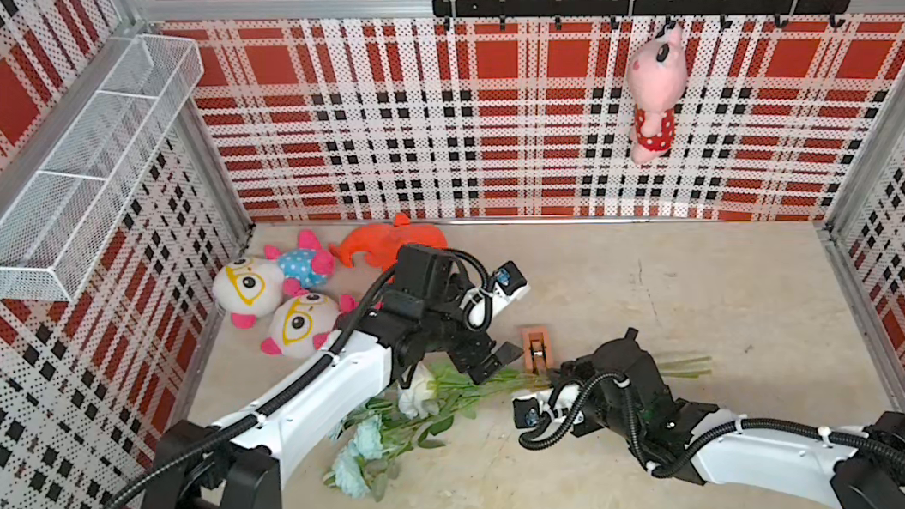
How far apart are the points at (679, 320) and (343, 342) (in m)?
0.68
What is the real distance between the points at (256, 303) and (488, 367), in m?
0.47
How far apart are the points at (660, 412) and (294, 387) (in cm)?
39.3
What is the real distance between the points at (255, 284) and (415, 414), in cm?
40.3
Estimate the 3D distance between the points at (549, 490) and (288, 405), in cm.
49.5
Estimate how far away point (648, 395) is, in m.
0.69
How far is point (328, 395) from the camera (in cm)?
54.1
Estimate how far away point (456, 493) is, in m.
0.90
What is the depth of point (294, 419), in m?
0.51
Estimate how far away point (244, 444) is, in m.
0.47
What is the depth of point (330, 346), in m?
0.60
